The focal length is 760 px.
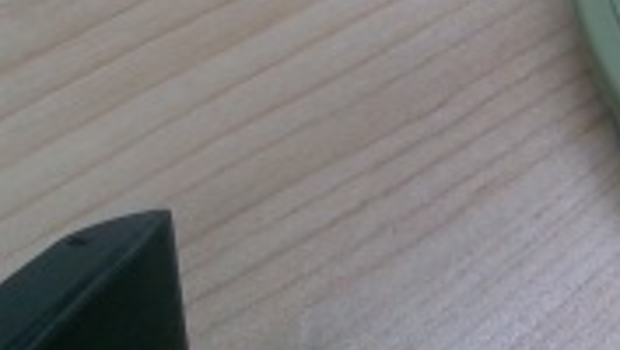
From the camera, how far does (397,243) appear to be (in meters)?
0.124

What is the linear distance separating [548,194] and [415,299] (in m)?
0.029

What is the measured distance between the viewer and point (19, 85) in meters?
0.157

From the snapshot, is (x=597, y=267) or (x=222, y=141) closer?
(x=597, y=267)

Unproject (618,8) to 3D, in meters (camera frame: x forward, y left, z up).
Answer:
(0.113, -0.048, 0.026)

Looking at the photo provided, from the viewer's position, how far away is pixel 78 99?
153 millimetres

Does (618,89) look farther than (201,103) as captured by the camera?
No

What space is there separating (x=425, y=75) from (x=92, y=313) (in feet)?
0.277

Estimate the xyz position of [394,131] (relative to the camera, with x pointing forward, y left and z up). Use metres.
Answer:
(0.135, -0.015, 0.008)

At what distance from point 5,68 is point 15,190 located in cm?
2.9

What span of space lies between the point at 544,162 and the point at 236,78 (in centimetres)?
6.0

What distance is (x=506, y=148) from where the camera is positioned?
0.129m

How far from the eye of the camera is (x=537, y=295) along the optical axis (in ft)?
0.375

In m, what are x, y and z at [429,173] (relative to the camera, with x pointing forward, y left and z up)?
(0.130, -0.021, 0.000)

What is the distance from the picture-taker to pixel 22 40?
0.163 metres

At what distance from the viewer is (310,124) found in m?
0.140

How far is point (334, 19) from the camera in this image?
0.152m

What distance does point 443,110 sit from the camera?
0.136 meters

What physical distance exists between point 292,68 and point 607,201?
6.3 cm

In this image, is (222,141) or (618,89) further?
(222,141)

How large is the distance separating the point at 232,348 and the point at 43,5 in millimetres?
87
